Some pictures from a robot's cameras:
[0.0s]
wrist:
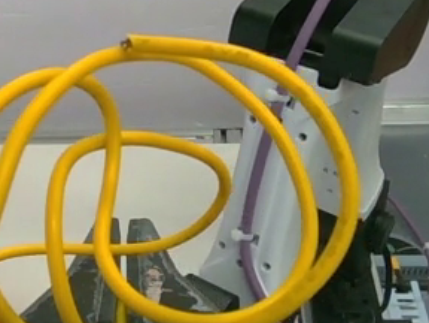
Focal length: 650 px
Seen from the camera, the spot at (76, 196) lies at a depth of 33 inches.
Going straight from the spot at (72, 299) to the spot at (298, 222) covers 14 inches.
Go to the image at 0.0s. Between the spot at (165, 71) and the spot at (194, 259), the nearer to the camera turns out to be the spot at (194, 259).
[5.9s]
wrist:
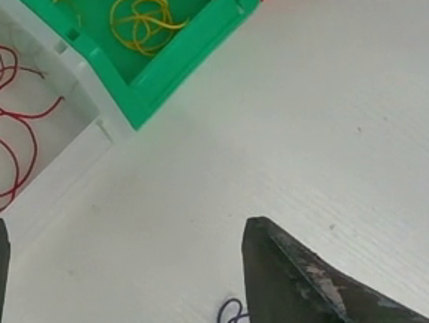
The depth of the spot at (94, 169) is 16 inches.
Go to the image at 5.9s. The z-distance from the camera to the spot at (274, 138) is 17 inches.
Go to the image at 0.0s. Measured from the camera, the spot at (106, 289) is 4 inches away.
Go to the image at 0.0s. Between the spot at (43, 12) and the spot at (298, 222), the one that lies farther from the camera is the spot at (43, 12).
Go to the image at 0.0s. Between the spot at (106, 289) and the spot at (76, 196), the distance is 30 inches.
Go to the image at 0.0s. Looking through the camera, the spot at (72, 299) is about 4 inches away.
